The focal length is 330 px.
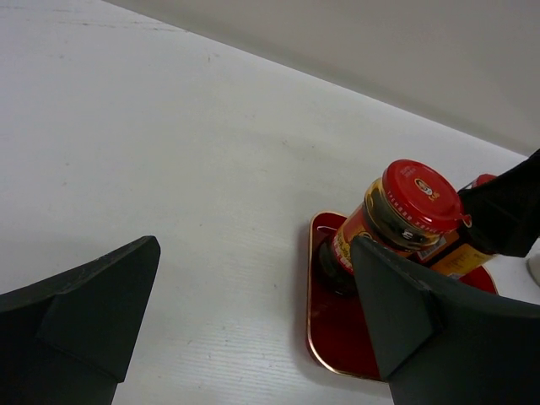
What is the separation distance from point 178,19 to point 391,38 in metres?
0.364

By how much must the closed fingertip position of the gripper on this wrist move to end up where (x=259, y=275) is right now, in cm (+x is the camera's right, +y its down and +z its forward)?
(0.1, 4.8, 16.0)

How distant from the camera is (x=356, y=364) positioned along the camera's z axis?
0.919 ft

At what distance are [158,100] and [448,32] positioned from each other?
0.486 metres

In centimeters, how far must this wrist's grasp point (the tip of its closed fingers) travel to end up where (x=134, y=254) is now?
5.1

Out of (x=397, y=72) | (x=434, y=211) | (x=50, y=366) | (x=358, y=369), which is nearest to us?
(x=50, y=366)

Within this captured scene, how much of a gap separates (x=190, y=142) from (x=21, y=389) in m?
0.338

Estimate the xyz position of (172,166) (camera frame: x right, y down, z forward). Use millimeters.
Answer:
(-98, -44, 354)

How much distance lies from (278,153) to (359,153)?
136 mm

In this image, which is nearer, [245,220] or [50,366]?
[50,366]

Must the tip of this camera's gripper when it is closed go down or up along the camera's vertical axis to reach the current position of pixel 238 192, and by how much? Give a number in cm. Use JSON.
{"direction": "up", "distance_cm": 3.2}

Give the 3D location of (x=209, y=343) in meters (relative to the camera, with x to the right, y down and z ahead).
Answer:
(-0.043, 0.108, 0.258)

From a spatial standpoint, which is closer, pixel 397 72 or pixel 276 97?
pixel 276 97

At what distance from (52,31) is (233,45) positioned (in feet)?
0.891

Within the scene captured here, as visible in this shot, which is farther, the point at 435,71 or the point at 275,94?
the point at 435,71

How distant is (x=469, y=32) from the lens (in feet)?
1.770

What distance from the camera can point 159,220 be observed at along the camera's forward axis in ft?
1.015

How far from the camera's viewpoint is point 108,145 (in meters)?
0.343

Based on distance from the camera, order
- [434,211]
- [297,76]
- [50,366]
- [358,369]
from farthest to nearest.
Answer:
[297,76] → [358,369] → [434,211] → [50,366]

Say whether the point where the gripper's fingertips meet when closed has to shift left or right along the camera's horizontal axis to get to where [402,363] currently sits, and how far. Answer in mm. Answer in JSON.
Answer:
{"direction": "right", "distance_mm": 46}

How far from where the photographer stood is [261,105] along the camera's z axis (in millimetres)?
479

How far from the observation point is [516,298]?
41.3 centimetres

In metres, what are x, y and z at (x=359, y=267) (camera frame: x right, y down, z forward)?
(0.041, 0.026, 0.140)

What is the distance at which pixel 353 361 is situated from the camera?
0.281 metres

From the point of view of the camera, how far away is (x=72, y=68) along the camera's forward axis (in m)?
0.396

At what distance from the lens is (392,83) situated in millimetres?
623
